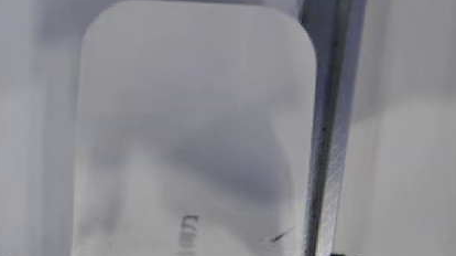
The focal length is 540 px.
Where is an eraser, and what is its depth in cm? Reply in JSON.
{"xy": [193, 189], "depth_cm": 14.1}
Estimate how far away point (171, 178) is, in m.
0.142
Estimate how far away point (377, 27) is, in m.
0.171
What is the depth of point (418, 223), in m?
0.182
